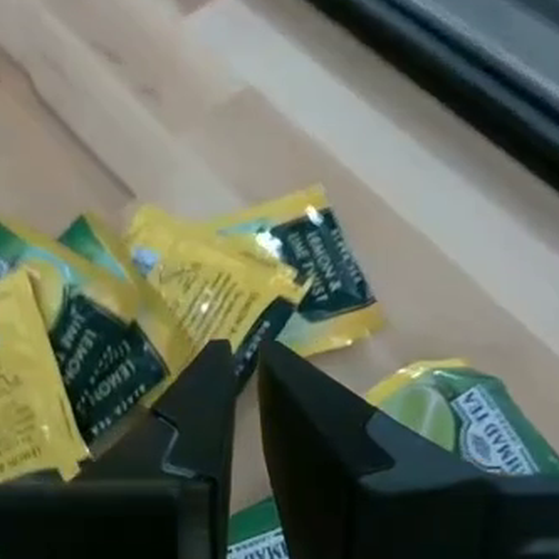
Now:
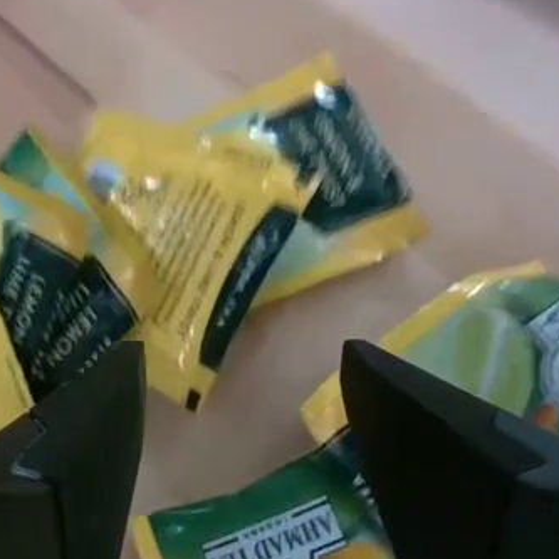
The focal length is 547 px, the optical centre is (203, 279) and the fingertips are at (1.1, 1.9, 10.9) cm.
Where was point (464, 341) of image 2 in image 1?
[407, 409]
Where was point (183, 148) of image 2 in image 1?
[208, 244]
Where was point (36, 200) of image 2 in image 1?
[90, 270]
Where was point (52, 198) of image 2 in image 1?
[104, 271]
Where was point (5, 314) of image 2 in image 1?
[59, 359]
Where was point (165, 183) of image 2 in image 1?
[194, 270]
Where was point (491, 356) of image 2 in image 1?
[425, 422]
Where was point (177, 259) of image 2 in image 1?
[200, 329]
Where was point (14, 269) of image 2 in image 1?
[70, 324]
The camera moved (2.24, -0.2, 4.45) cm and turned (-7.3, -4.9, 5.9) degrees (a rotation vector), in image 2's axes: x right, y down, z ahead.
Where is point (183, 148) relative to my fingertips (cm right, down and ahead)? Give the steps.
Match in image 1: (208, 244)
Lens distortion: small
Corrected for the turn = (208, 244) rotated by (7.3, 4.9, -5.9) degrees = (248, 170)
Disparity in x = 248 - 183 = 65 px
Pixels from centre = 248 - 203 = 45 px
Depth = (focal length * move right - pixels from centre * move ahead) / disparity = (547 * 2.24 - 45 * 4.45) / 65 = (1225.28 - 200.25) / 65 = 1025.03 / 65 = 15.8 cm
Right of the camera = (x - centre x) * depth / focal length = (183 - 203) * 15.8 / 547 = -0.6 cm
Down from the camera = (y - centre y) * depth / focal length = (148 - 279) * 15.8 / 547 = -3.8 cm
From the fingertips = (right, down, depth) - fingertips = (-0.6, -3.8, 15.8) - (1.1, 1.9, 10.9) = (-1.7, -5.7, 4.9) cm
Would the fingertips close on that exact spot? no
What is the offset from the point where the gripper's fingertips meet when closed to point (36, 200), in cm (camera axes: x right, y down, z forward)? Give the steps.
Match in image 1: (90, 270)
Lens distortion: small
Corrected for the turn = (90, 270) rotated by (7.3, 4.9, -5.9) degrees = (133, 210)
Disparity in x = 133 - 36 = 97 px
Pixels from centre = 133 - 203 = -70 px
Depth = (focal length * move right - pixels from centre * move ahead) / disparity = (547 * 2.24 - (-70) * 4.45) / 97 = (1225.28 - (-311.5)) / 97 = 1536.78 / 97 = 15.8 cm
Right of the camera = (x - centre x) * depth / focal length = (36 - 203) * 15.8 / 547 = -4.8 cm
Down from the camera = (y - centre y) * depth / focal length = (200 - 279) * 15.8 / 547 = -2.3 cm
From the fingertips = (right, down, depth) - fingertips = (-4.8, -2.3, 15.8) - (1.1, 1.9, 10.9) = (-5.9, -4.2, 4.9) cm
Would the fingertips close on that exact spot? no
